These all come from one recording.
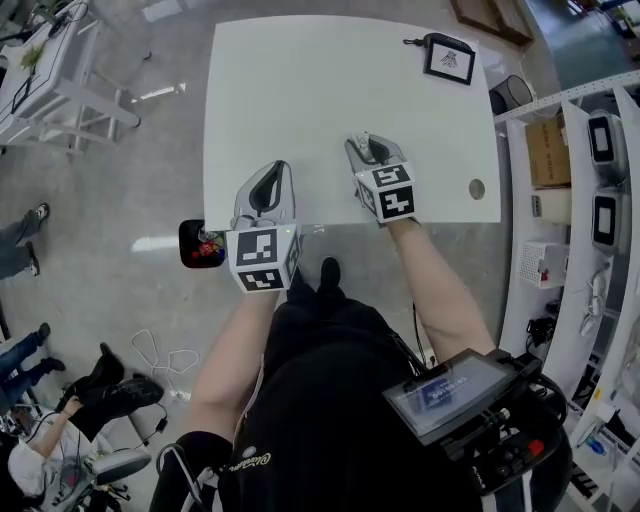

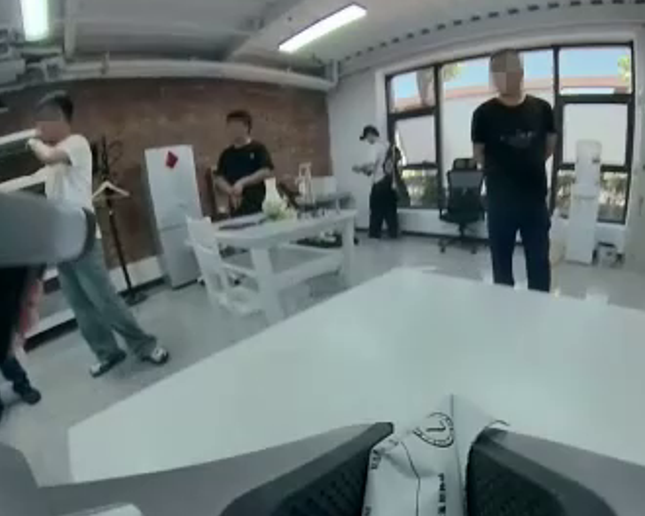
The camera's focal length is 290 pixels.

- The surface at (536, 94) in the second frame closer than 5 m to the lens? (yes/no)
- yes
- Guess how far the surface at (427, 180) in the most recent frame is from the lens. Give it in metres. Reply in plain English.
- About 4.24 m.
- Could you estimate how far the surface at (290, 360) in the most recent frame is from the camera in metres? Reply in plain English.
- I'd say 0.36 m.
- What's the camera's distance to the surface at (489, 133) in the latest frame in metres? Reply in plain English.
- About 1.35 m.
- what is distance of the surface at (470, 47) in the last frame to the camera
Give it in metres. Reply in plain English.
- Its depth is about 3.02 m.
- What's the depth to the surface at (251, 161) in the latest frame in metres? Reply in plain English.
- Depth: 2.67 m.
